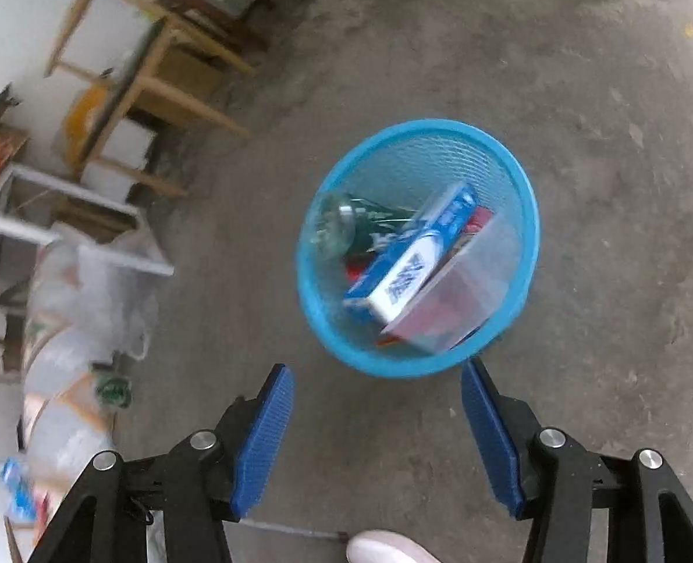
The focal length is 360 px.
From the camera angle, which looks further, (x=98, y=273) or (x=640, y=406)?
(x=98, y=273)

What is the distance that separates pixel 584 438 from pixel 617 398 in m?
0.065

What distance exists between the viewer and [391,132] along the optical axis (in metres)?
0.348

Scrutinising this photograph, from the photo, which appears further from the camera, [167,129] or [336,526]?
[167,129]

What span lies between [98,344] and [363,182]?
1.454 meters

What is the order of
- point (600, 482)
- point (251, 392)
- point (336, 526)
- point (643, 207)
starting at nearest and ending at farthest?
1. point (600, 482)
2. point (643, 207)
3. point (336, 526)
4. point (251, 392)

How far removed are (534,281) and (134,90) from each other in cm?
91.9

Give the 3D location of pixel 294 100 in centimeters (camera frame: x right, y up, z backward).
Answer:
(-14.4, 47.5, -85.1)

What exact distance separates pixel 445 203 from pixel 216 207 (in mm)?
779

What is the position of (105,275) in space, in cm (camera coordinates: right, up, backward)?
(-95.4, 2.2, -117.8)

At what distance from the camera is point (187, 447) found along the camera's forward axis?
0.072 meters

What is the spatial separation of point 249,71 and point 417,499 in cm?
126.2

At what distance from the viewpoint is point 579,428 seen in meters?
0.349

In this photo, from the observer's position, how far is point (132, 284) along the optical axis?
122.1 centimetres

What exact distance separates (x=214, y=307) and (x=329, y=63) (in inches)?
27.25

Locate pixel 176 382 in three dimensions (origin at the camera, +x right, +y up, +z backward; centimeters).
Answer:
(-50.4, -29.4, -93.8)

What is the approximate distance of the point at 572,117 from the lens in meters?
0.419

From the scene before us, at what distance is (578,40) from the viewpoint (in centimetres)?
41.9

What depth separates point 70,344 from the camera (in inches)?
14.15

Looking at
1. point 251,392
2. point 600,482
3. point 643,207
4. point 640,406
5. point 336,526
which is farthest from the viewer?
point 251,392

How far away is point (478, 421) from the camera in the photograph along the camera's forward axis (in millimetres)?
99

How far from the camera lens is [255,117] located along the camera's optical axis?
95.4 cm
